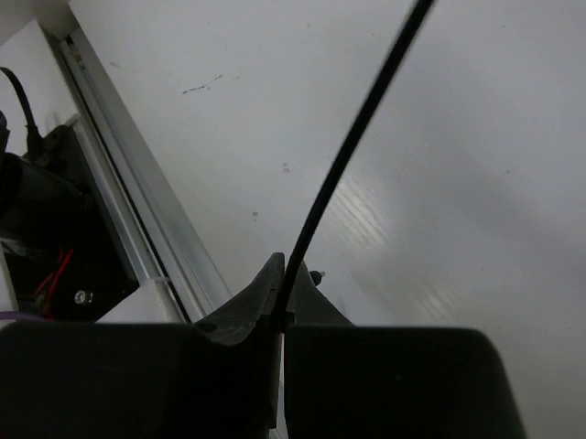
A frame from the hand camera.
Input: Quick sanity check: point (x=429, y=21) more than 400 millimetres out from the camera? Answer yes or no.
Output: No
Input: What's the camera's distance to point (x=432, y=286)?
Output: 205 millimetres
Input: I wonder if point (x=397, y=80) is further away from the camera than point (x=1, y=249). Answer yes or no.
Output: No
